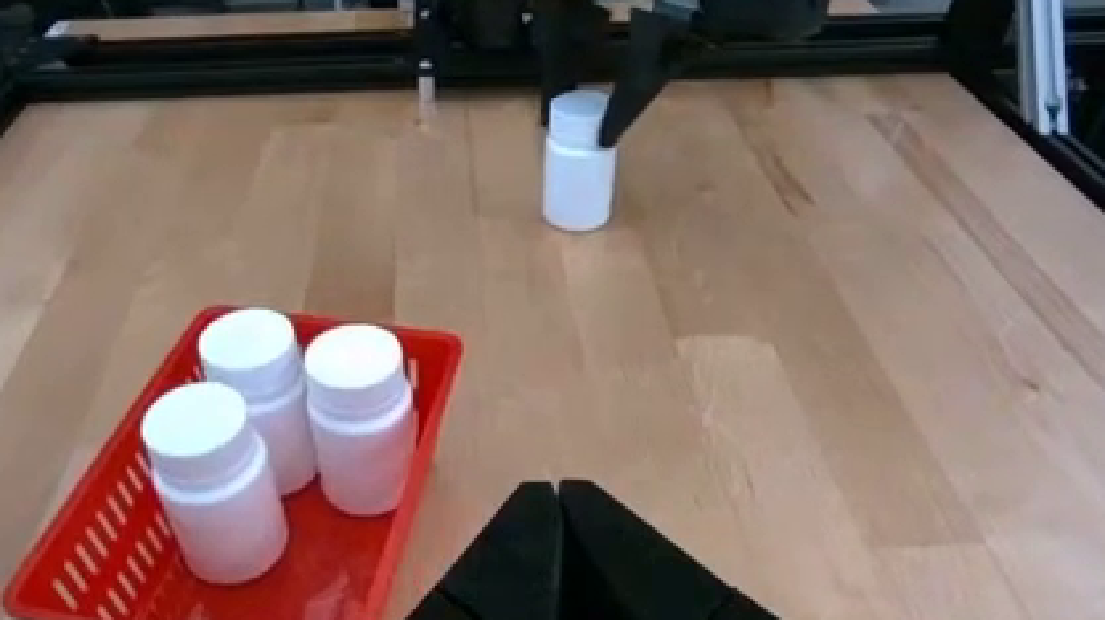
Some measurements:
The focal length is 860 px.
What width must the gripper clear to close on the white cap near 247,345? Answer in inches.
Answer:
1.3 inches
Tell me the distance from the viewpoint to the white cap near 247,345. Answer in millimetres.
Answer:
324 millimetres
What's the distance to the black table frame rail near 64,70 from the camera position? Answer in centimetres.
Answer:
67.2 centimetres
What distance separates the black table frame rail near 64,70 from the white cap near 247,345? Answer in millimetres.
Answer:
473 millimetres
